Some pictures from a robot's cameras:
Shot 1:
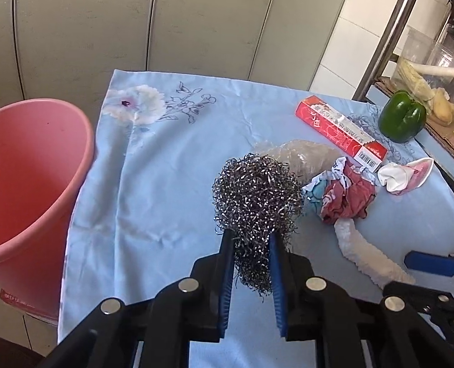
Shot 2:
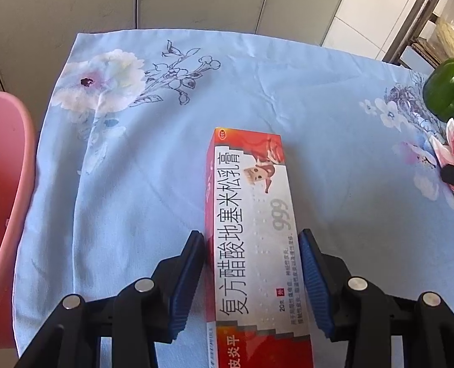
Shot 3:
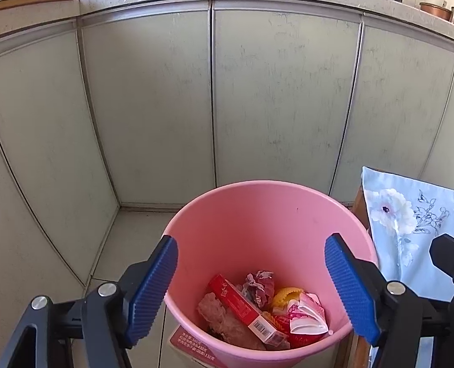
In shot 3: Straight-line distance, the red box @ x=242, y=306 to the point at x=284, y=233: 12 cm.
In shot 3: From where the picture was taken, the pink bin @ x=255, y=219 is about 36 cm away.
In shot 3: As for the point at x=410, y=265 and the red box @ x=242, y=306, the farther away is the red box @ x=242, y=306.
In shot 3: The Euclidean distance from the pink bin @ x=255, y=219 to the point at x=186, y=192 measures 56 cm.
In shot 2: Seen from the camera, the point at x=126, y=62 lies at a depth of 19 cm.
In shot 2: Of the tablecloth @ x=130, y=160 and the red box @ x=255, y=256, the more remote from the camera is the tablecloth.
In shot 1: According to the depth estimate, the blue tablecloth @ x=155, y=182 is 22 cm from the camera.
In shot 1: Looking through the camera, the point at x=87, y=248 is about 16 cm away.
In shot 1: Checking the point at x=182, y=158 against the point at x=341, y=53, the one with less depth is the point at x=182, y=158.
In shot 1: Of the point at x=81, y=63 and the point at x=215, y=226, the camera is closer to the point at x=215, y=226.
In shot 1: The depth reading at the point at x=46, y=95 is 59 cm.
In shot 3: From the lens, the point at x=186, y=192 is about 88 cm away.
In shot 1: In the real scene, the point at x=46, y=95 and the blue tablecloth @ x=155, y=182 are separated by 65 cm, point to point.
